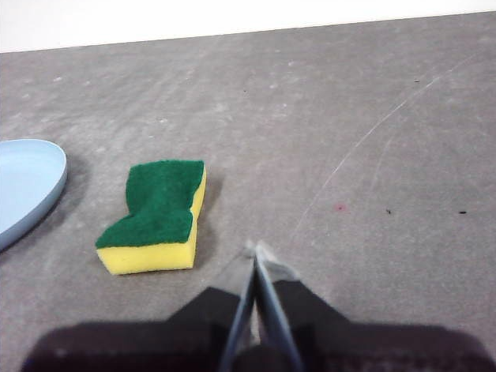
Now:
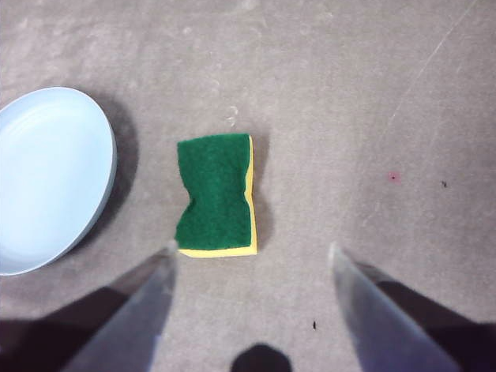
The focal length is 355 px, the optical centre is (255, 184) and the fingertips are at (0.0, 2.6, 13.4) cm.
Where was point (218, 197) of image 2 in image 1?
[162, 201]
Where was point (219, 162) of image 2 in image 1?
[170, 177]
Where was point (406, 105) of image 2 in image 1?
[348, 162]
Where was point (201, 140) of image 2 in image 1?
[156, 163]
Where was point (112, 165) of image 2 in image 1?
[54, 188]
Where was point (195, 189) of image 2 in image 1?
[137, 204]
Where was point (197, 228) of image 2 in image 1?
[130, 226]
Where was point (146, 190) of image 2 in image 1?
[81, 221]
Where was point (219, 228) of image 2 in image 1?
[156, 224]
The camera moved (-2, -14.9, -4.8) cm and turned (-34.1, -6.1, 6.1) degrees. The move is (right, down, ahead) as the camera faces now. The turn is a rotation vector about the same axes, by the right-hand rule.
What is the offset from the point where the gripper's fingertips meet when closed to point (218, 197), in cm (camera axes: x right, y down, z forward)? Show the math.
Match in image 1: (162, 201)
Lens distortion: small
Without the rotation = (162, 201) rotated by (34.1, 6.1, -6.1) degrees = (181, -19)
Disparity in y = -19 − 197 = -216 px
Pixels from centre = -19 − 184 = -203 px
Depth = (focal length × move down − pixels from centre × move ahead) / disparity = (355 × (-14.9) − (-203) × (-4.8)) / (-216) = (-5289.5 − 974.4) / (-216) = -6263.9 / (-216) = 29.0 cm
Right of the camera = (x − centre x) × depth / focal length = (218 − 255) × 29.0 / 355 = -3.0 cm
Down from the camera = (y − centre y) × depth / focal length = (197 − 184) × 29.0 / 355 = 1.1 cm
From the fingertips = (right, down, depth) − fingertips = (-3.0, 1.1, 29.0) − (0.0, 2.6, 13.4) = (-3.0, -1.5, 15.6) cm
Would closing now pinch that exact spot? no
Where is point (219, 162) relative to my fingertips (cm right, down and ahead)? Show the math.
Match in image 1: (170, 177)
Lens distortion: small
Without the rotation = (170, 177) rotated by (34.1, 6.1, -6.1) degrees = (183, -53)
Disparity in y = -53 − 162 = -215 px
Pixels from centre = -53 − 184 = -237 px
Depth = (focal length × move down − pixels from centre × move ahead) / disparity = (355 × (-14.9) − (-237) × (-4.8)) / (-215) = (-5289.5 − 1137.6) / (-215) = -6427.1 / (-215) = 29.9 cm
Right of the camera = (x − centre x) × depth / focal length = (219 − 255) × 29.9 / 355 = -3.0 cm
Down from the camera = (y − centre y) × depth / focal length = (162 − 184) × 29.9 / 355 = -1.9 cm
From the fingertips = (right, down, depth) − fingertips = (-3.0, -1.9, 29.9) − (0.0, 2.6, 13.4) = (-3.0, -4.5, 16.5) cm
Would closing now pinch that exact spot? no
